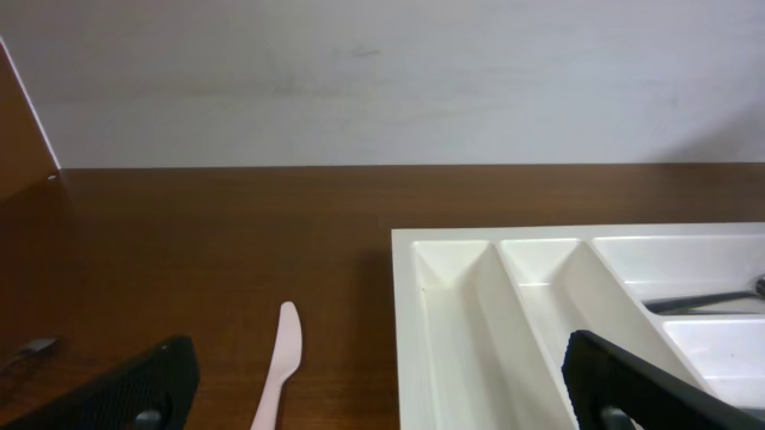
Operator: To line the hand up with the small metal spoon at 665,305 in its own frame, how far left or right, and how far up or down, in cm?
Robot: Shift 25.2 cm right and 15.1 cm down.
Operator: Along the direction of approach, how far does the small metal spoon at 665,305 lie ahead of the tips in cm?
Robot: Something like 20.4 cm.
